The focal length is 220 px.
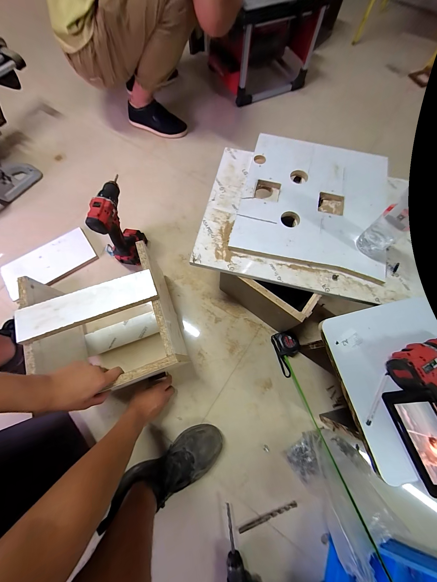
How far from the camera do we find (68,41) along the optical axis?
655 mm

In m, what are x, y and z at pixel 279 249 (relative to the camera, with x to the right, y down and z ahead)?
(0.150, -0.103, 0.528)

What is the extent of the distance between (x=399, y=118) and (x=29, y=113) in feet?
5.858

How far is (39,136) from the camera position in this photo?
923mm

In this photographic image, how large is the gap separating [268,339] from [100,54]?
104.3 centimetres

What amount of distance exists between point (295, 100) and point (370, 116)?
40.9 centimetres

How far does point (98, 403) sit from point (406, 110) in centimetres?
179.7

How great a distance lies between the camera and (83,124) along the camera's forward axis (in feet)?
3.113

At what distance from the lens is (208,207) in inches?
23.26

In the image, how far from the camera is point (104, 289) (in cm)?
48.8

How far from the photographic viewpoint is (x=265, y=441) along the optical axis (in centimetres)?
59.6

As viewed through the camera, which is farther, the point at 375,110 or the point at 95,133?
the point at 375,110

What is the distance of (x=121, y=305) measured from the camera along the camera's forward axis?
18.77 inches

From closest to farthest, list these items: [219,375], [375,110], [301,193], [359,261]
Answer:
1. [359,261]
2. [301,193]
3. [219,375]
4. [375,110]

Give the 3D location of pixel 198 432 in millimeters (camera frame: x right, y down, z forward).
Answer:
(-51, 372, 565)

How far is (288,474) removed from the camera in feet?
1.840

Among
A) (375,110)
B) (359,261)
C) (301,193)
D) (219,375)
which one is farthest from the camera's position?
(375,110)

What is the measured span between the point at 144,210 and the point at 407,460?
1.002 metres

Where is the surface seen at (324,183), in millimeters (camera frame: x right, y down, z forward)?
(290, -295, 593)

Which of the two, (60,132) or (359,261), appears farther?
(60,132)

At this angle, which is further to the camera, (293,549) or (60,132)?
(60,132)

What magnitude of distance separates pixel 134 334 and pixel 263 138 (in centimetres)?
70.3

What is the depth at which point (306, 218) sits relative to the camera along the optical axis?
558 mm
